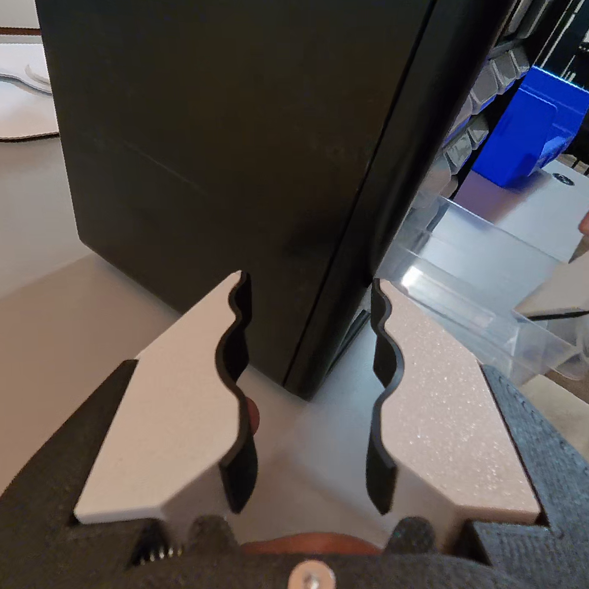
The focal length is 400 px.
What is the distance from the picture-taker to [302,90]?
0.12 metres

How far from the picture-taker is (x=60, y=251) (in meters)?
0.25

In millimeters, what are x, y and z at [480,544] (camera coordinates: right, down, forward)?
(28, 38, 56)

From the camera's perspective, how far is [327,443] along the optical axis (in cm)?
19.9

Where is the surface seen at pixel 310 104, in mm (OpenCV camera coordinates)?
(6, -55, 120)

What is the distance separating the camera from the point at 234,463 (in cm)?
7.0

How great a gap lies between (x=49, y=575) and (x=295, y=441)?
0.15 metres

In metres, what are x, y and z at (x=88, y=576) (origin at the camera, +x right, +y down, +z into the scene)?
(-0.028, 0.039, 0.054)

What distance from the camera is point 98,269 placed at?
9.74 inches

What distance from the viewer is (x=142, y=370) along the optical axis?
9.2cm

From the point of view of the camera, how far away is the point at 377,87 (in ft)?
0.35

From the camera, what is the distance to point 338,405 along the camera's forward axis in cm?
21.7

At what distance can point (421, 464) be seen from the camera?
0.07m
